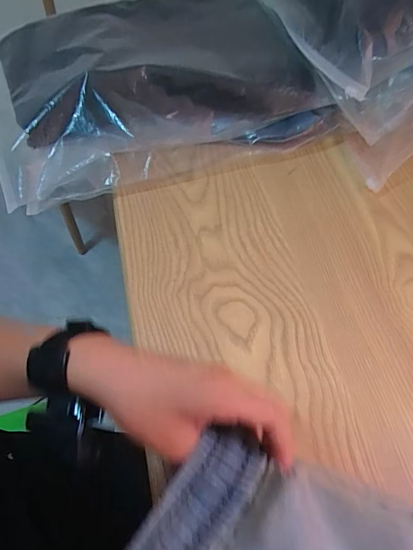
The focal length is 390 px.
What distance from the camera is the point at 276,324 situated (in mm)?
358

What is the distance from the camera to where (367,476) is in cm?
29.5

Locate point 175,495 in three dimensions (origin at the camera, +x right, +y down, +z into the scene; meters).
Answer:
(-0.020, 0.137, 0.235)

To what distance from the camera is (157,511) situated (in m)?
0.234

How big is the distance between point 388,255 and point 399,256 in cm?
1.0

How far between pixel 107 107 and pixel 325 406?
35.0cm

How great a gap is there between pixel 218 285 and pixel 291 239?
3.73 inches

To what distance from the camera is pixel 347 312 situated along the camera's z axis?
1.209ft

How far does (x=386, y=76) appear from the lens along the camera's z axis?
1.320 ft

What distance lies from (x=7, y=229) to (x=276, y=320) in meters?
1.240

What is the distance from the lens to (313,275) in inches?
15.22

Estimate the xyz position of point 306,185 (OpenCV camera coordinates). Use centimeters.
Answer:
(11.2, -10.1, 45.0)

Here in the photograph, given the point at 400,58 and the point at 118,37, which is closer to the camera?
the point at 400,58

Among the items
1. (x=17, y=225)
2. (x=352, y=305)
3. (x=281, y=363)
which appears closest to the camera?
(x=281, y=363)

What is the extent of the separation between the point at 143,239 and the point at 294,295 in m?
0.162

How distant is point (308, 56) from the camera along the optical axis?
1.416 feet

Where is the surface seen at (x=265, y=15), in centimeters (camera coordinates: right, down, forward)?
(7.1, -31.6, 49.1)

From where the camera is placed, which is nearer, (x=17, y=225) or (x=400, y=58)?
(x=400, y=58)

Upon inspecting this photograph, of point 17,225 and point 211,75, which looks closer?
point 211,75

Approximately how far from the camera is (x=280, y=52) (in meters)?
0.444

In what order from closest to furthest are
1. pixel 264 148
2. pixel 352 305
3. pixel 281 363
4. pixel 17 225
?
pixel 281 363
pixel 352 305
pixel 264 148
pixel 17 225

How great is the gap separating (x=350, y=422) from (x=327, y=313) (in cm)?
9.7

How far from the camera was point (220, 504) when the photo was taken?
0.758 feet
